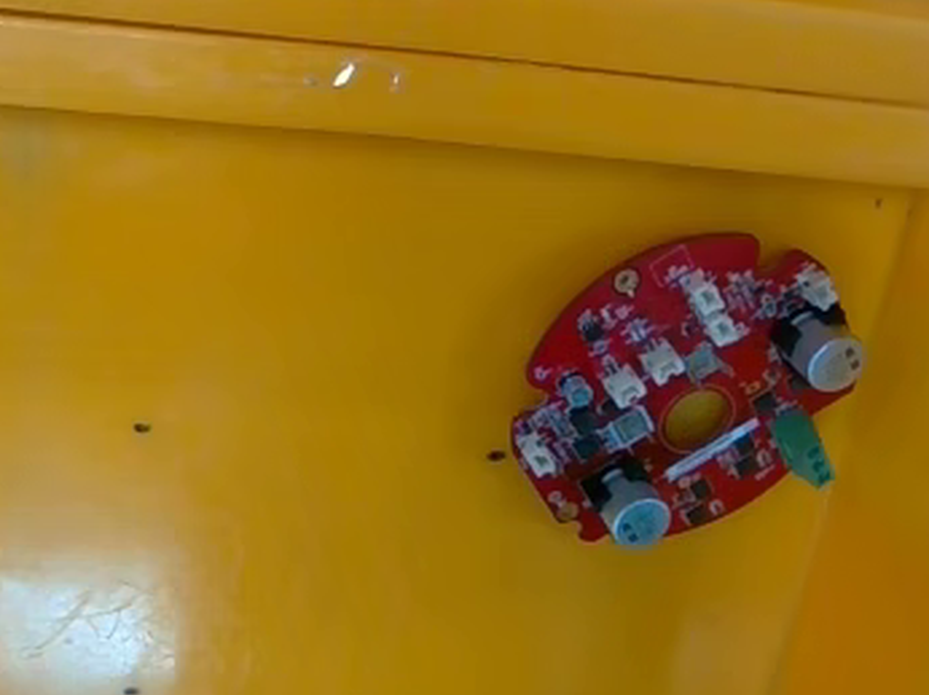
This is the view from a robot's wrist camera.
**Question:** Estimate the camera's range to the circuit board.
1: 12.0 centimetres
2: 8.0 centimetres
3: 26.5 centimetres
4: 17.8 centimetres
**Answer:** 3

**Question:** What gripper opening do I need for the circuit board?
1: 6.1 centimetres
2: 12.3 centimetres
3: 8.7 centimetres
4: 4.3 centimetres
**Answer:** 3

